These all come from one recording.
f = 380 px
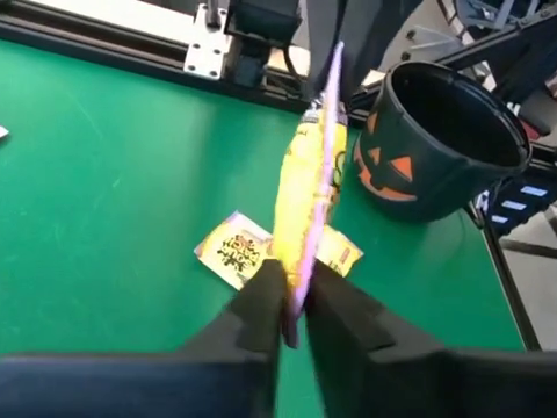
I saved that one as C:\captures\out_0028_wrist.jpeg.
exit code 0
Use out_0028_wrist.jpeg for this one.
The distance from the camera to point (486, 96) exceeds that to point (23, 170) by 111 mm.
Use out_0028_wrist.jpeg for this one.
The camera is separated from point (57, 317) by 299 mm.
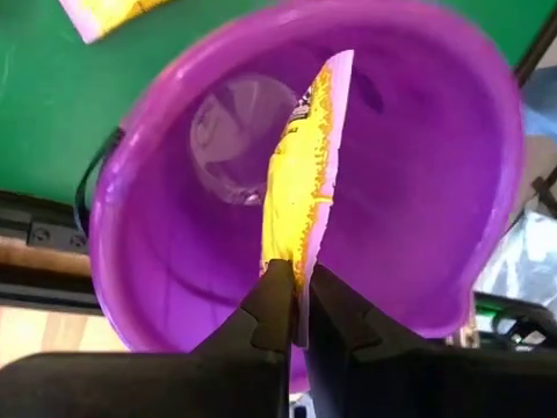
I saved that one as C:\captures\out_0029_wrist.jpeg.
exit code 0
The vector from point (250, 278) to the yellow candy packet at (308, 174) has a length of 131 mm.
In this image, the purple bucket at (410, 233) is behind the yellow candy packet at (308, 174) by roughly 93 mm.
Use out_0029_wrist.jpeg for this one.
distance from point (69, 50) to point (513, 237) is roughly 2067 mm
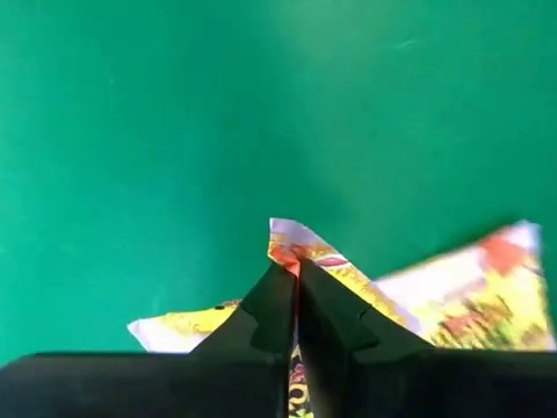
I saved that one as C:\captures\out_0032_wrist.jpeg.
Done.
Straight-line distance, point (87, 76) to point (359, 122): 98 mm.
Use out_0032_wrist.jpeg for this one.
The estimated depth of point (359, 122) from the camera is 142 mm.
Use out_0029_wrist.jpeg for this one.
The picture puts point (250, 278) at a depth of 219 mm.
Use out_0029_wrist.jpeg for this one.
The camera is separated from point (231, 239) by 233 mm.
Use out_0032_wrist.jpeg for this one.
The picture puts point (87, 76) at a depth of 127 mm.
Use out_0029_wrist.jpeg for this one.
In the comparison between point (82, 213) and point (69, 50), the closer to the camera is point (69, 50).
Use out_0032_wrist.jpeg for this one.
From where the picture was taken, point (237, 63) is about 129 mm away.
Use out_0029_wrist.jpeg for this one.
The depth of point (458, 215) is 172 mm.
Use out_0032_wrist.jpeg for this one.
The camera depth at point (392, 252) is 166 mm.
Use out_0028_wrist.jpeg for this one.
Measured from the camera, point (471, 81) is 476 mm away.
